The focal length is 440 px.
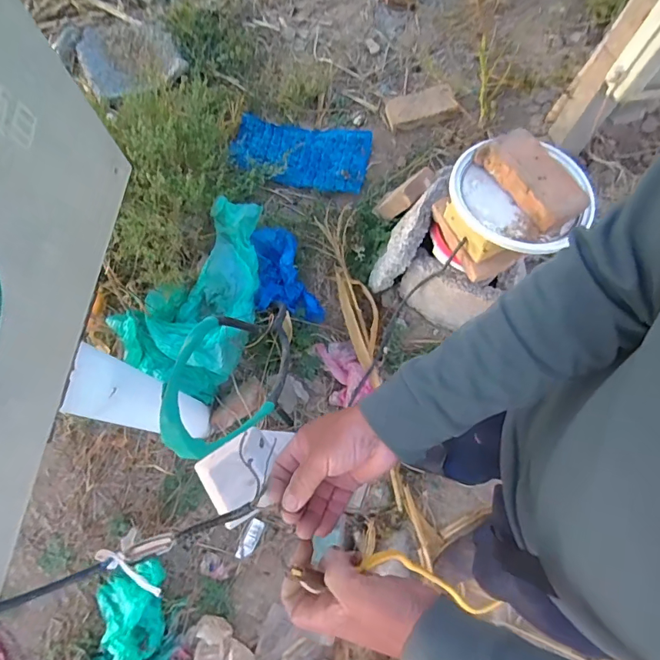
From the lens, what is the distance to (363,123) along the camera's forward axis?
138.3 cm

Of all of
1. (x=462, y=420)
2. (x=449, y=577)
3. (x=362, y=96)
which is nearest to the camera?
(x=462, y=420)

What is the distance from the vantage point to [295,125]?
1386 mm

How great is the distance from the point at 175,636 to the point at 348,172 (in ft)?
4.207

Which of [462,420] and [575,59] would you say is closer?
[462,420]

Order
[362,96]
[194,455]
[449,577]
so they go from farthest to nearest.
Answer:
1. [362,96]
2. [449,577]
3. [194,455]

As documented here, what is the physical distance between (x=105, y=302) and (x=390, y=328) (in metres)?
0.799

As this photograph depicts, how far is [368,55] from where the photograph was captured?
138.4 cm

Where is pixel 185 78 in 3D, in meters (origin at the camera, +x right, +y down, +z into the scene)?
(-0.457, -0.798, 1.398)

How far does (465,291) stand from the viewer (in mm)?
1110

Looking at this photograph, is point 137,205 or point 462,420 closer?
point 462,420

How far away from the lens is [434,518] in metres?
1.149

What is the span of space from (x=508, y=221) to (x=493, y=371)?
0.642 m

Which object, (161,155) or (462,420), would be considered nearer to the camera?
(462,420)

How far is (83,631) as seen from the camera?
1.014m

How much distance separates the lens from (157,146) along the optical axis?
1.131 meters

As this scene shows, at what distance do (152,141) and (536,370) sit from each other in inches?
43.20

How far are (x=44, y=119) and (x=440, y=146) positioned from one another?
1.091 meters

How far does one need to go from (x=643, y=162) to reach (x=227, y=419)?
139.8cm

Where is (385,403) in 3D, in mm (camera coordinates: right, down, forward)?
(50, 65, 392)

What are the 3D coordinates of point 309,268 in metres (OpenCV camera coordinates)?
(-0.061, -0.183, 1.321)

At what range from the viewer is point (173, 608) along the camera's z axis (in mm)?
1000

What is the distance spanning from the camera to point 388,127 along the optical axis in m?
1.352
